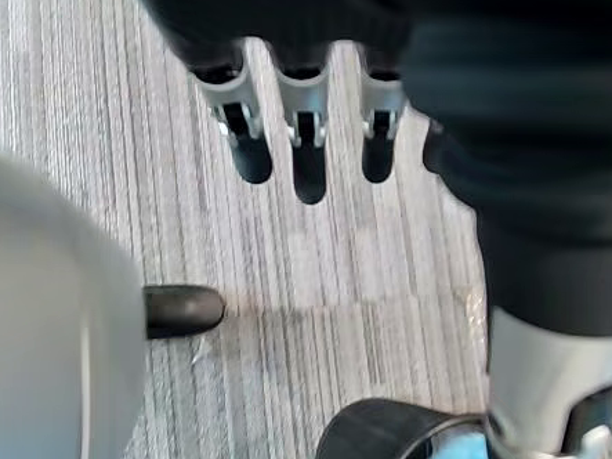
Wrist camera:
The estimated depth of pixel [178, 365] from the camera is 20.6 in.
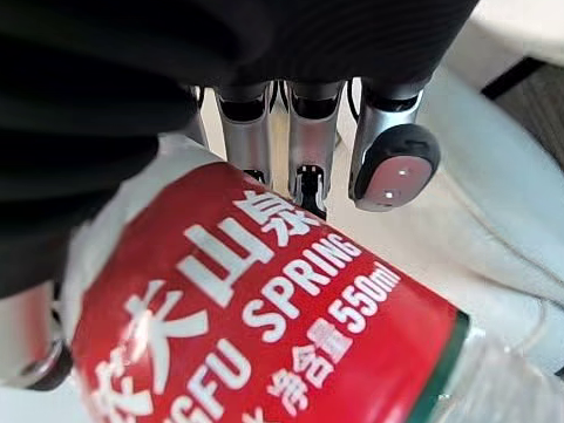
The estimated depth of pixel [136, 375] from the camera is 2.6 in.
